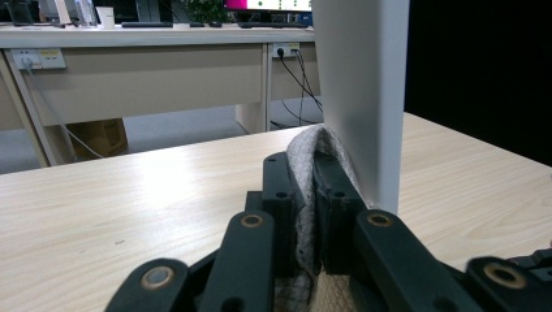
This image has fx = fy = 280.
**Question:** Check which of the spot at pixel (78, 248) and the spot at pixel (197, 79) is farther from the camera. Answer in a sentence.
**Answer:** Of the spot at pixel (78, 248) and the spot at pixel (197, 79), the more distant from the viewpoint is the spot at pixel (197, 79).

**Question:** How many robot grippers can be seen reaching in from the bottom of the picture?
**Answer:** One

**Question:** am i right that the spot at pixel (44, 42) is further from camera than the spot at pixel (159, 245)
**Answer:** yes

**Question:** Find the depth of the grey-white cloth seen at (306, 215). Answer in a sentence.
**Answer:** The distance from the camera to the grey-white cloth seen at (306, 215) comes out to 8.7 centimeters.

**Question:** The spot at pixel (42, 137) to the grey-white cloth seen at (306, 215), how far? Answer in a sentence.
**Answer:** The direct distance between the spot at pixel (42, 137) and the grey-white cloth seen at (306, 215) works out to 172.6 centimeters.

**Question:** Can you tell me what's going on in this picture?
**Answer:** A black gripper is pinching a piece of textured pale cloth beside an upright white panel on a light wood table, with office desks and cables in the background.

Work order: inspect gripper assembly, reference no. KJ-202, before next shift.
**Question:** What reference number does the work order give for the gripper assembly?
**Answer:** The work order gives the reference number KJ-202.

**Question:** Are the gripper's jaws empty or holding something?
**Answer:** Holding something

